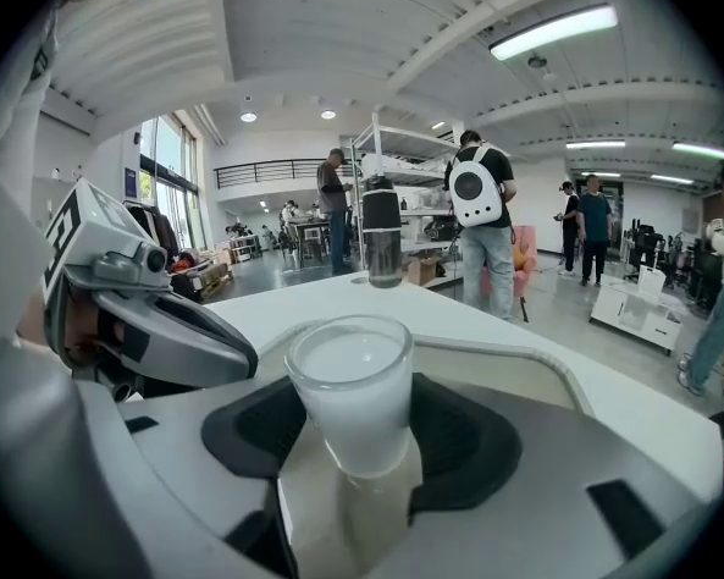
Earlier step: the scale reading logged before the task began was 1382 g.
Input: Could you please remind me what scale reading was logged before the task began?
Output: The scale reading logged before the task began was 1382 g.
Input: How long would a straight line from the cup at pixel (351, 395) to the spot at pixel (277, 325) be? In inches, please. Tell me briefly.
Output: Approximately 11.7 inches.
Input: Range to the cup at pixel (351, 395)? In inches, please. Tell me briefly.
Output: Close to 2.4 inches.
Input: Which has the larger depth value, the spot at pixel (316, 242) or the spot at pixel (231, 293)? Answer in a sentence.
Output: The spot at pixel (316, 242) is further away.
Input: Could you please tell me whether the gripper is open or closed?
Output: Open, around the cup
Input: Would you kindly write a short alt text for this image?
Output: Wrist-camera view of a gripper at a small cup in a busy, bright workshop.
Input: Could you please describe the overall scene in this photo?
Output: A fisheye view shows a small translucent cup of whitish liquid in front of a grey gripper with black pads, near a white table. Behind it is a bright, open workspace with shelving, tall windows and several people standing around. One person with their back to the camera wears a white backpack.
